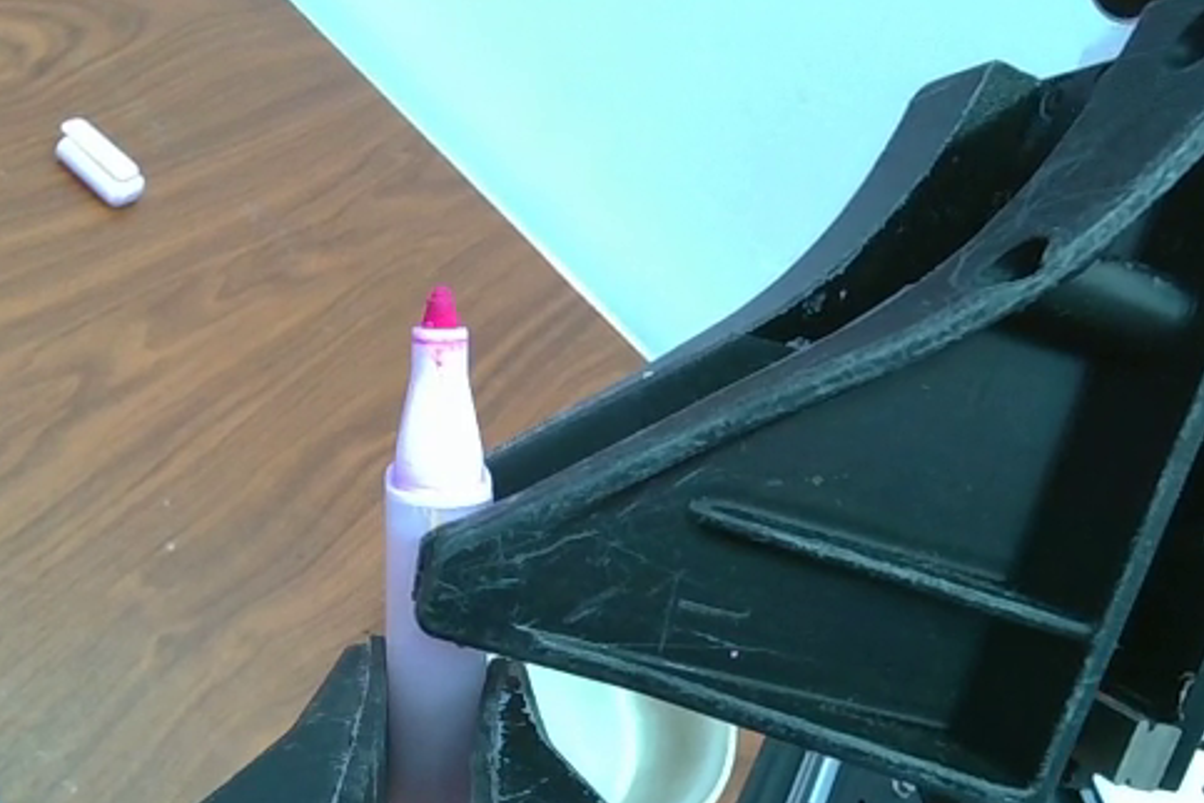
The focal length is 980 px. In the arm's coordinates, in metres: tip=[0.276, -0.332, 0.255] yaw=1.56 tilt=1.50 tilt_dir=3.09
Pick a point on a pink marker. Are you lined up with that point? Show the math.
Pink marker: at (439, 480)
Spot straight below the gripper: (438, 679)
Error right in the image ≈ -0.017 m
Error up in the image ≈ 0.008 m
Image right, in the arm's axes = (cos(yaw), sin(yaw)) = (cos(1.56), sin(1.56)) = (0.011, 1.000)
Image up, in the arm's axes = (-sin(yaw), cos(yaw)) = (-1.000, 0.011)
Move = error right × image right + error up × image up = -0.017 × (0.011, 1.000) + 0.008 × (-1.000, 0.011) = (-0.008, -0.017) m
Target = tip + move = (0.276, -0.332) + (-0.008, -0.017) = (0.268, -0.349) m
Distance to move = √((-0.008)² + (-0.017)²) = 0.019 m
Lined up (within 0.02 m)? 0.019 < 0.02, so yes
